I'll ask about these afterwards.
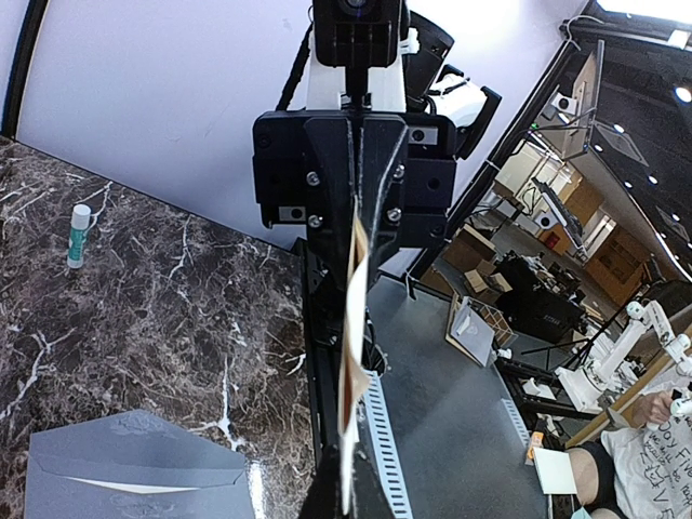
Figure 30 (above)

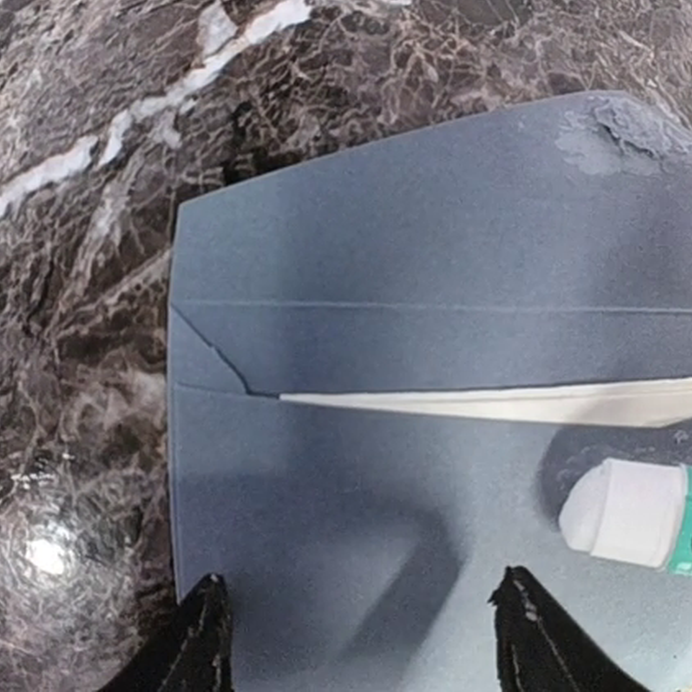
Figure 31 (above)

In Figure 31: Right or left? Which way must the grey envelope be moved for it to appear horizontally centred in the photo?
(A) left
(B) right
A
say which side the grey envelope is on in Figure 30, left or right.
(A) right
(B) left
B
